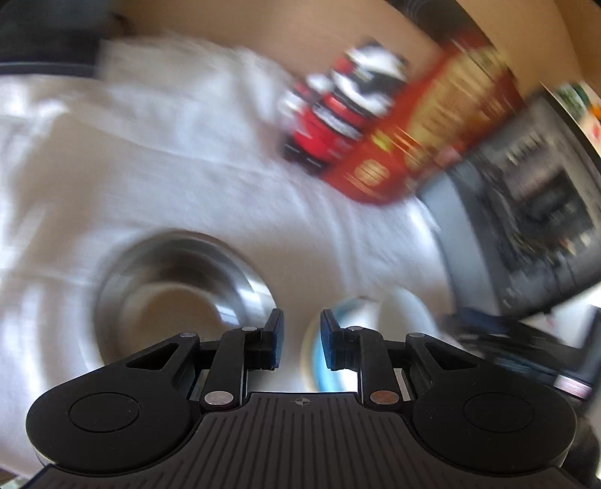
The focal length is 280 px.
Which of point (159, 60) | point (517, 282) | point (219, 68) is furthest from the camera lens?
point (517, 282)

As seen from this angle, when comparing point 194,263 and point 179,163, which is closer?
point 194,263

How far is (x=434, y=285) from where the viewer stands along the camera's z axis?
19.58 inches

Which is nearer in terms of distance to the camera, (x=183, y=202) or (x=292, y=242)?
(x=183, y=202)

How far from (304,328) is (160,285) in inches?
7.03

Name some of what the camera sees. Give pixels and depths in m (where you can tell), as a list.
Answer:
- dark grey appliance (526, 211): 0.381 m
- white cloth (188, 169): 0.343 m
- white plate (409, 316)
- steel bowl (180, 293): 0.267 m

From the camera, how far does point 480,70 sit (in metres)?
0.27

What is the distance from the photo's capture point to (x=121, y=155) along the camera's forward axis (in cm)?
28.9

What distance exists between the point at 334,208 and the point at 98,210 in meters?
0.35

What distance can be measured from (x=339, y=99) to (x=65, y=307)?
41.2 cm

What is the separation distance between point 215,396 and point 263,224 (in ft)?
1.06

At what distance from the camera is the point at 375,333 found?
0.320ft

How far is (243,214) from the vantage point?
0.36m

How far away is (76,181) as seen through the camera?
0.24 meters

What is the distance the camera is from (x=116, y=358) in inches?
8.25

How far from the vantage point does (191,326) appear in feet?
0.86

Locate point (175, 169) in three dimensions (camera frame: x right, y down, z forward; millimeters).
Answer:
(-166, -103, 333)

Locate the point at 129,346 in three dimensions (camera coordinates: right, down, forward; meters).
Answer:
(-0.165, 0.094, 0.221)
